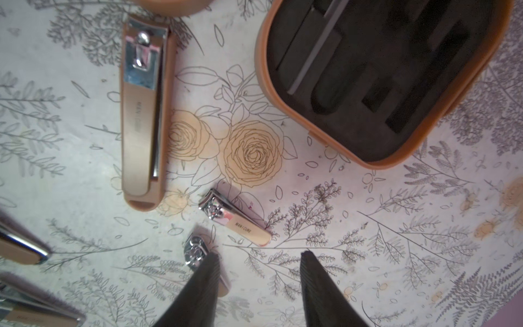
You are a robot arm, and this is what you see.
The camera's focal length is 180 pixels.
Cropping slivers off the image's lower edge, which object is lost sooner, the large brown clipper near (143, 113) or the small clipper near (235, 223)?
the small clipper
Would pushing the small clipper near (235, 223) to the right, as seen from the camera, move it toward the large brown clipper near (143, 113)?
no
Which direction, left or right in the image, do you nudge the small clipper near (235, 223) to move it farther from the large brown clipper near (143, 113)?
right
